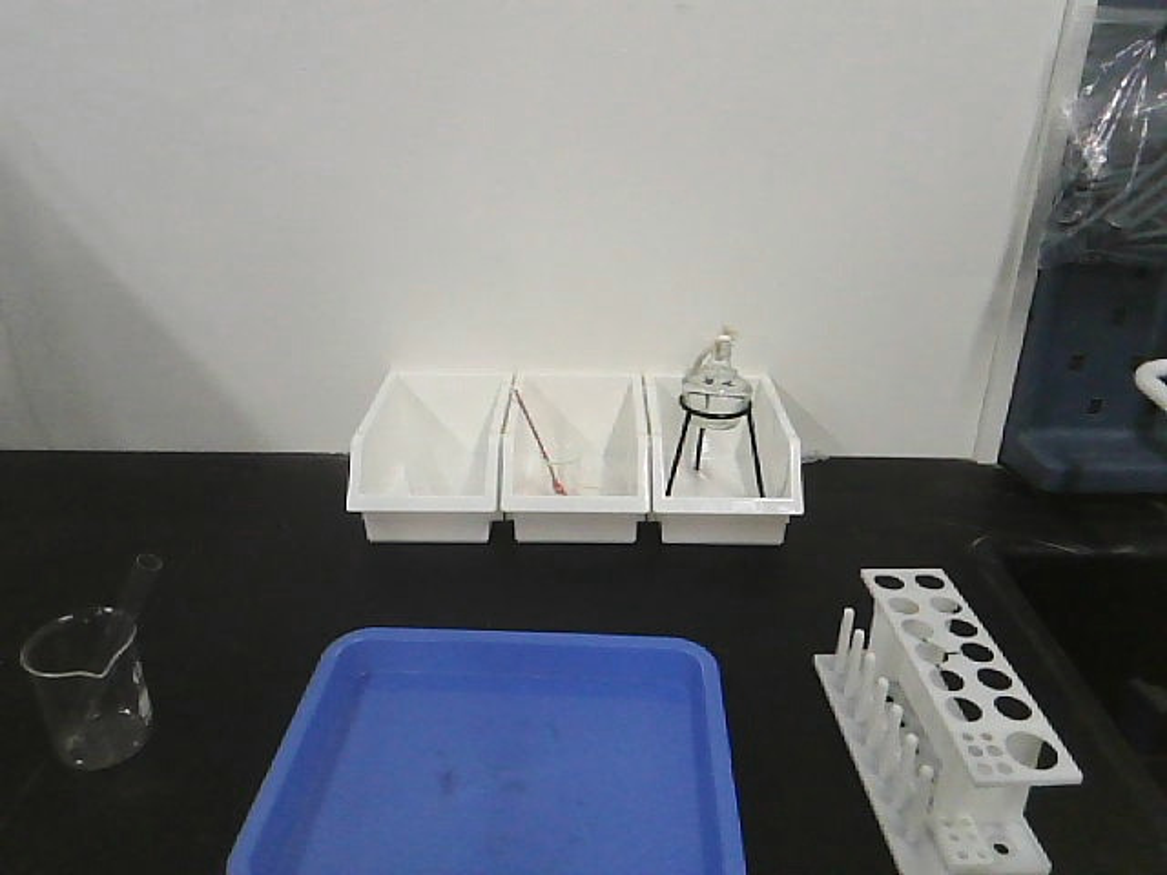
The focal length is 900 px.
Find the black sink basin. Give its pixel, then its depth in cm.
(1084, 627), 41.5 cm
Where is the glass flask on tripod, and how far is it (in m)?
(717, 394), 1.005 m
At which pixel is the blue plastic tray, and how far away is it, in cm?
(402, 726), 72.6 cm
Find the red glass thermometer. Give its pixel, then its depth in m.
(555, 480), 1.046 m
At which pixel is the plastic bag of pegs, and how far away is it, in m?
(1111, 210), 0.920 m
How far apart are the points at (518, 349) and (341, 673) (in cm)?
47.8
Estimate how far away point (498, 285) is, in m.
1.062
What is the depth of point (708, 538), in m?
0.950
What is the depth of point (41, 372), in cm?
111.3
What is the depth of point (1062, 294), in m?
1.020
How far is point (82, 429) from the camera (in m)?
1.148
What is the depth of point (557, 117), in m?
0.983
